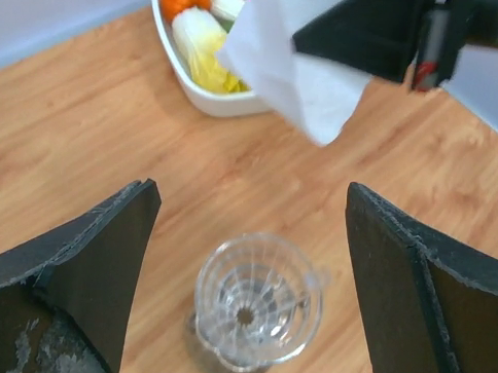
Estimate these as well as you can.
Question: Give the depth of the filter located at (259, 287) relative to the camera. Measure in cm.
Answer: 41.9 cm

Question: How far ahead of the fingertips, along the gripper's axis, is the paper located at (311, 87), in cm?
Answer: 13.1 cm

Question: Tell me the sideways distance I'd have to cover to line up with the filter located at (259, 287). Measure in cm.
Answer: 1.0 cm to the right

